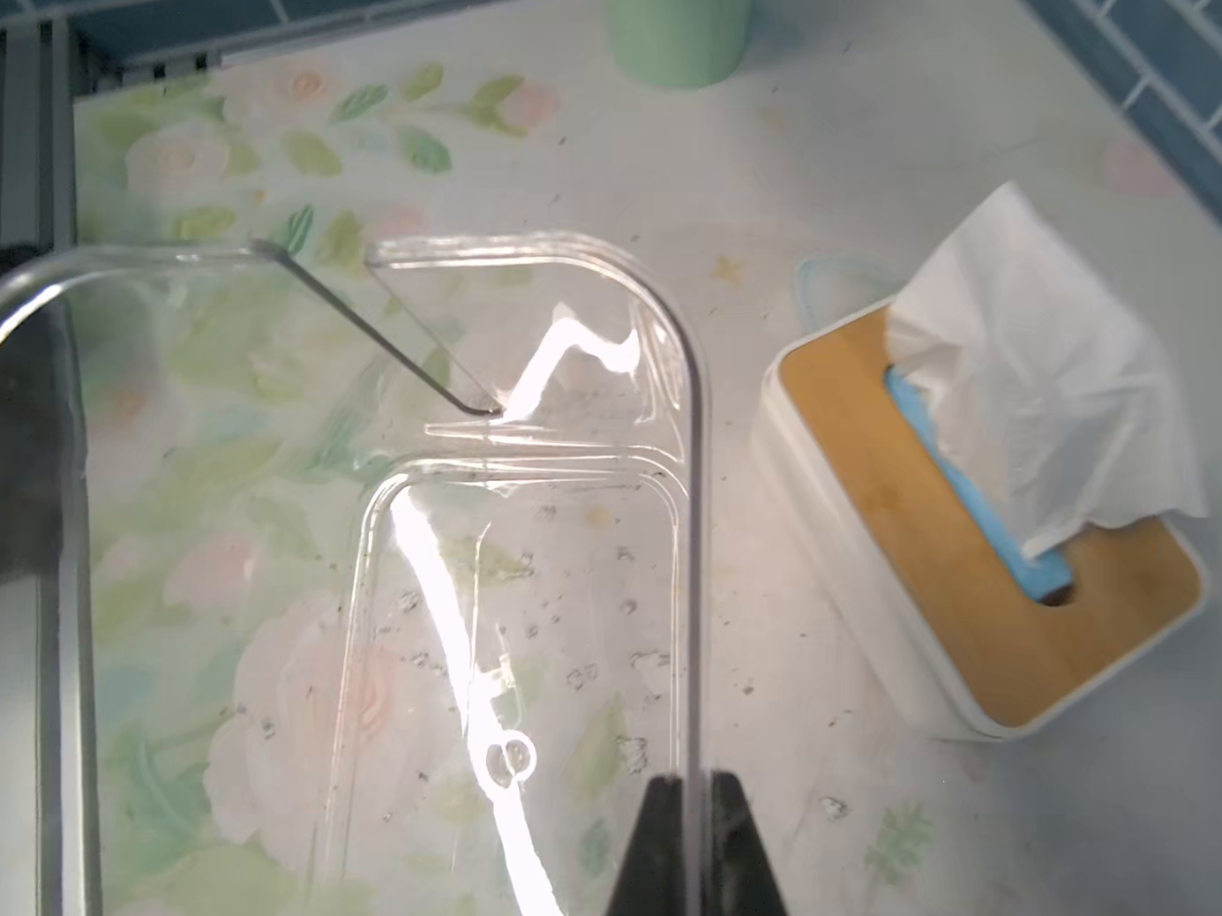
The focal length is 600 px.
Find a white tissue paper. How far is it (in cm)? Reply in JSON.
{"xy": [1043, 375], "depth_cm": 21.3}
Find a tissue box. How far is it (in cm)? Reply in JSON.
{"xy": [984, 662], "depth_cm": 23.5}
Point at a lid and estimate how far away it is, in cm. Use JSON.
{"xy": [278, 702], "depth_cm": 28.7}
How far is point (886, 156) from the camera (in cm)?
44.2
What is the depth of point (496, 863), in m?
0.263
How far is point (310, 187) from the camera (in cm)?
40.9
